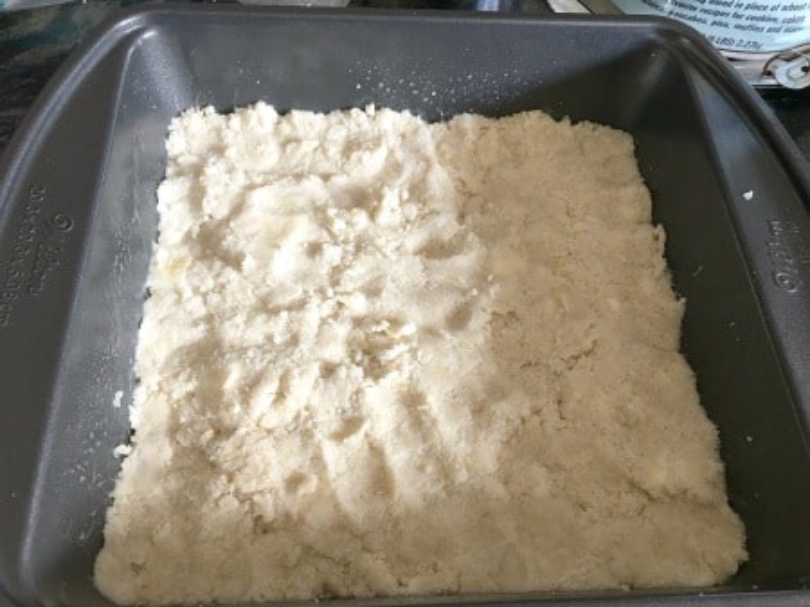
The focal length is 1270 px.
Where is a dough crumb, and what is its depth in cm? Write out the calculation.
Location: (409, 368)
Edge pixels: (139, 346), (695, 389)
Size in the image = sqrt((695 - 139)**2 + (389 - 346)**2) = 558 px
True size ~ 20.0 cm
Depth = focal length * true size / size in the image = 1270 * 20.0 / 558 = 45.5 cm
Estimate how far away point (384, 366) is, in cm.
45.2
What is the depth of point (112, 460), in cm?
44.1
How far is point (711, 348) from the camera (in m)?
0.460
